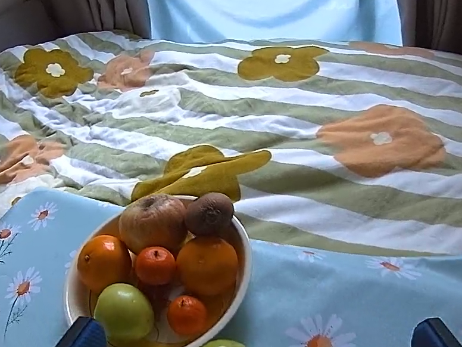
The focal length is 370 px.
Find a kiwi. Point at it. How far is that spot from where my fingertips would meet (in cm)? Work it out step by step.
Where the fingertips would meet: pixel (259, 320), depth ≈ 12.9 cm
Kiwi: pixel (210, 213), depth ≈ 32.7 cm
Ahead = object depth − fingertip depth = 32.7 − 12.9 = 19.8 cm
Right of the fingertips ≈ -4.2 cm
Down from the fingertips ≈ -4.1 cm
Distance = √(ahead² + right² + down²) = √(19.8² + (-4.2)² + (-4.1)²) = 20.7 cm
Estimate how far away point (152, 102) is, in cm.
101.6
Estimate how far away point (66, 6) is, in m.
1.326
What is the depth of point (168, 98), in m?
1.006
